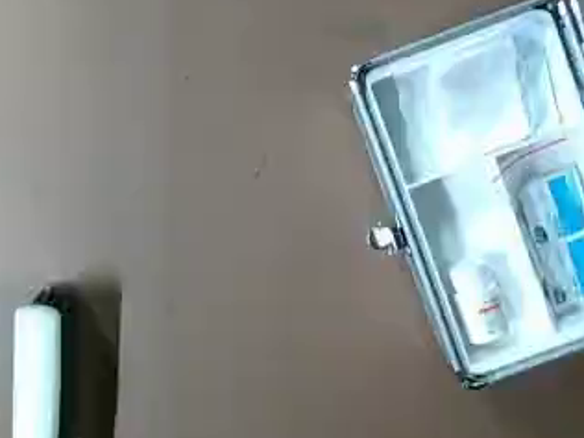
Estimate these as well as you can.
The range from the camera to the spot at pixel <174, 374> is sixty-five centimetres.
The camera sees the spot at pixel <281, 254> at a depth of sixty-three centimetres.
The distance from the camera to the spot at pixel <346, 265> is sixty-three centimetres.
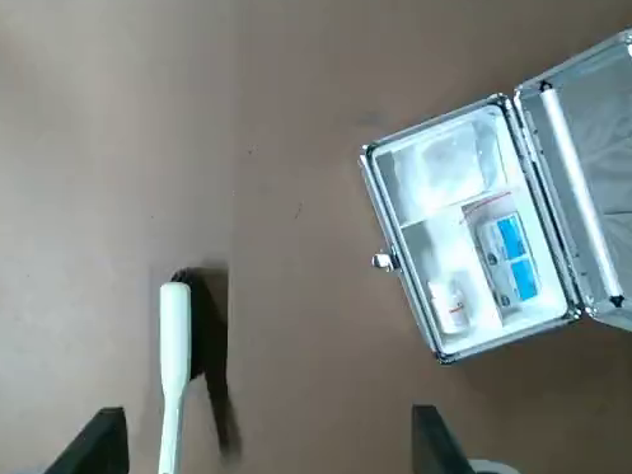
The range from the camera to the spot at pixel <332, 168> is sixty-three centimetres.
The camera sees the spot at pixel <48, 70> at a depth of sixty-three centimetres.
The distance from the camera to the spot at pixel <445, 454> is eleven centimetres.
